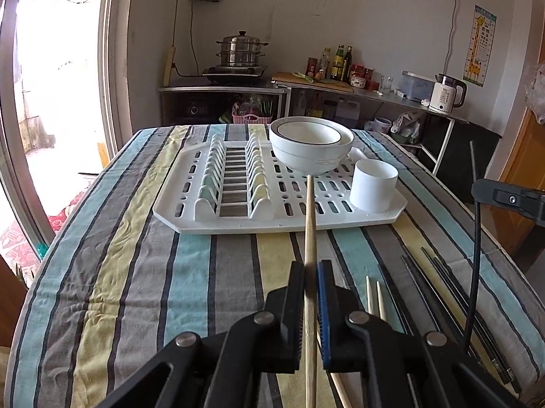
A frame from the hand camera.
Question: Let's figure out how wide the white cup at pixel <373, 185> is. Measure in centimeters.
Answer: 6.5 cm

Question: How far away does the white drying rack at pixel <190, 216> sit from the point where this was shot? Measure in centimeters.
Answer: 31.5 cm

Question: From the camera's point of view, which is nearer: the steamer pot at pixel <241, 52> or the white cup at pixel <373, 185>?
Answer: the white cup

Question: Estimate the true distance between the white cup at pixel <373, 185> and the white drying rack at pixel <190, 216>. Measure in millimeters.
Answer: 260 mm

